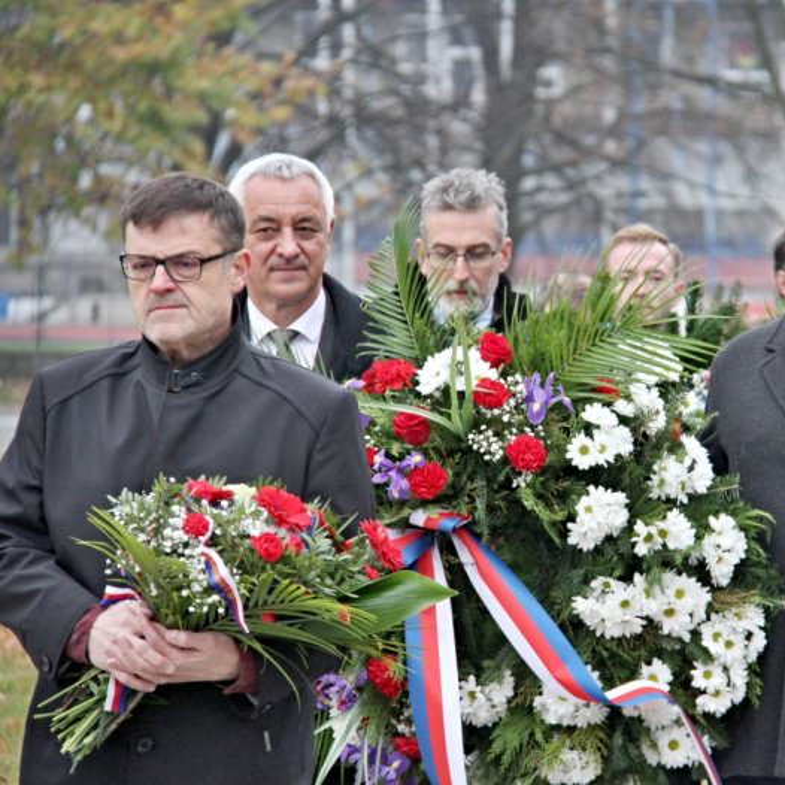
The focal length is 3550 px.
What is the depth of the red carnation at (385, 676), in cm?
882.0
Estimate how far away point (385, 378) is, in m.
9.252
